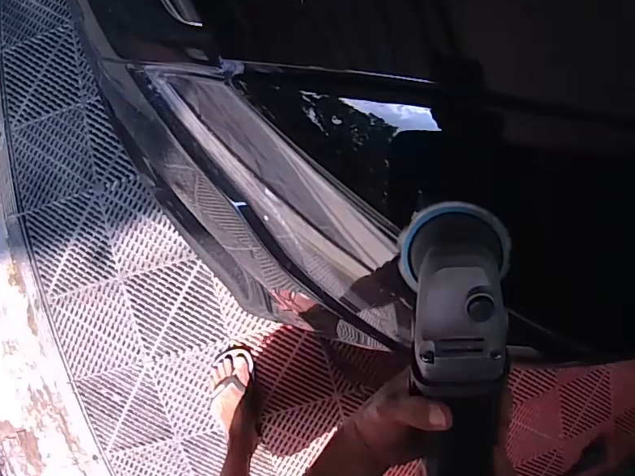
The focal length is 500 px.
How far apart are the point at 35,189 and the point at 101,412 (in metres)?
0.54

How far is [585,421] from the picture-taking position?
123.5 cm

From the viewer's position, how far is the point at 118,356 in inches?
41.77

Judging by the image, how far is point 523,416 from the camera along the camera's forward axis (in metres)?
1.19

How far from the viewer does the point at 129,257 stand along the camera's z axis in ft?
3.46

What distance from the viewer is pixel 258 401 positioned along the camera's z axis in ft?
3.53

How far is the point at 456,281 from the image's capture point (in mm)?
302

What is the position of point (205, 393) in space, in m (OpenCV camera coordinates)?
(-0.259, 0.344, 1.065)

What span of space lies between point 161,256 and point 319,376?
1.470 ft

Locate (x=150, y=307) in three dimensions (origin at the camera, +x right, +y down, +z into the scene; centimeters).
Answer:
(-37.8, 15.0, 106.2)

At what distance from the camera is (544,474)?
47.79 inches

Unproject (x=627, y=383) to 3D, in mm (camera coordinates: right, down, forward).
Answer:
(952, 447, 1272)

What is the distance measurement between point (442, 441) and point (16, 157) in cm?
108.4

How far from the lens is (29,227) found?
100.6 centimetres

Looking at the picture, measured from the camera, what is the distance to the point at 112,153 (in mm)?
1017

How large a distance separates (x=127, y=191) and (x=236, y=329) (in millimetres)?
388
